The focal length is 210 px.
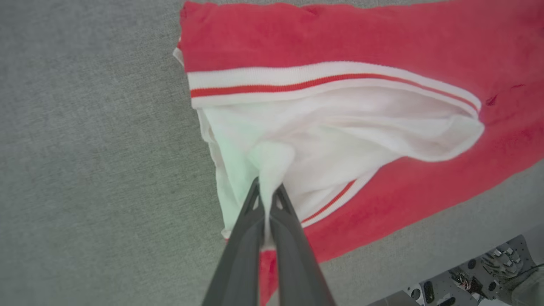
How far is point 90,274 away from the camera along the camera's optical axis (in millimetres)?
145

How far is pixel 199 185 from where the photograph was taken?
147 mm

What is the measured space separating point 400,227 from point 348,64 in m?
0.14

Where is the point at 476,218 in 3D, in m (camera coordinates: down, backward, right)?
(0.067, -0.184, 0.192)

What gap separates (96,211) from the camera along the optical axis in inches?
5.56

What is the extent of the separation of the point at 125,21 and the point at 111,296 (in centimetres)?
19.8

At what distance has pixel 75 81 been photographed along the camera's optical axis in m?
0.13

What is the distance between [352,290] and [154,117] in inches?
8.50

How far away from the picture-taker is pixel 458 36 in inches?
5.89

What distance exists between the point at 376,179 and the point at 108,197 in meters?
0.19

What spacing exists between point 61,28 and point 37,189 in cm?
11.1

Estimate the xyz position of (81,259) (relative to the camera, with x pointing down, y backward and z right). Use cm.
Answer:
(8.1, -14.3, -13.6)

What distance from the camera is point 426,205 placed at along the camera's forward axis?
0.17 meters

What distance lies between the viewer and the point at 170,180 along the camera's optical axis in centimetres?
14.5

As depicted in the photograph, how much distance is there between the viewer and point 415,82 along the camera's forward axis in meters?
0.14

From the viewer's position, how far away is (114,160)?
139mm

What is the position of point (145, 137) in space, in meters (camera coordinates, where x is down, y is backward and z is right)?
(-0.007, -0.140, -0.085)

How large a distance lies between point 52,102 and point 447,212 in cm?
32.2
